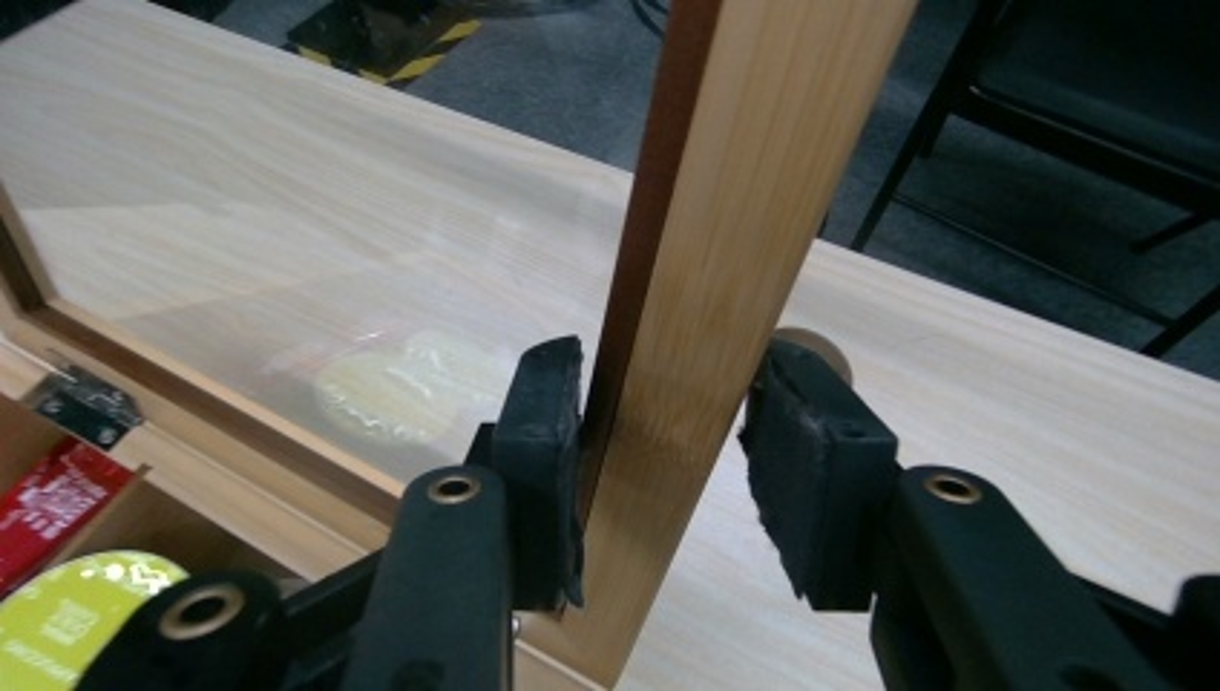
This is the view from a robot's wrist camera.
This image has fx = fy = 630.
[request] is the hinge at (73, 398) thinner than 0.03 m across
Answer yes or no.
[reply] yes
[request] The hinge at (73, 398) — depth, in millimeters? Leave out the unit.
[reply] 196
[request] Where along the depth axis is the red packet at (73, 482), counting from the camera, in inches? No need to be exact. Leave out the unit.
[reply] 8
